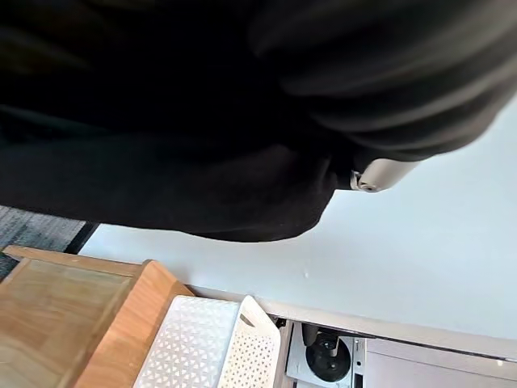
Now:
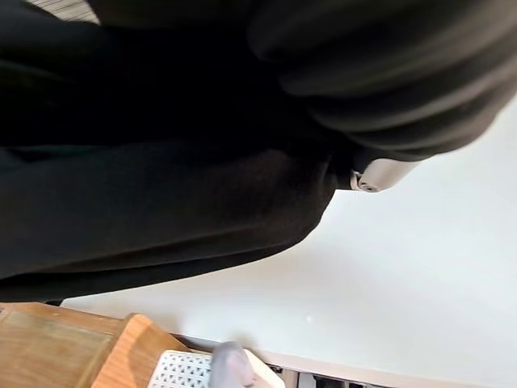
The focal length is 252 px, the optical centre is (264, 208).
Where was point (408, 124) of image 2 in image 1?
on the gripper
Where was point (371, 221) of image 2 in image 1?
hidden
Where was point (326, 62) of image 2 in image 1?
on the gripper
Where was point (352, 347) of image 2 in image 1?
[344, 295]
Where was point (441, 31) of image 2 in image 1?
on the gripper
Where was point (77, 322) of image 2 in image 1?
[98, 267]
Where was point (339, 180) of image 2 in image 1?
on the gripper
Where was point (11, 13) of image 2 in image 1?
out of view
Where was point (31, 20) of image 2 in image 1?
out of view
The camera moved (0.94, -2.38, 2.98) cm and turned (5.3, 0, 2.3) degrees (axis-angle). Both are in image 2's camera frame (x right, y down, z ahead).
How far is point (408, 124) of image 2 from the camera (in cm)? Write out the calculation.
In image 1: it moves with the camera, so can't triangulate
Estimated depth ≈ 6.4 cm
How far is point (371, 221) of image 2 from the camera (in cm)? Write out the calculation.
In image 1: hidden, so can't triangulate
Estimated depth ≈ 43.5 cm
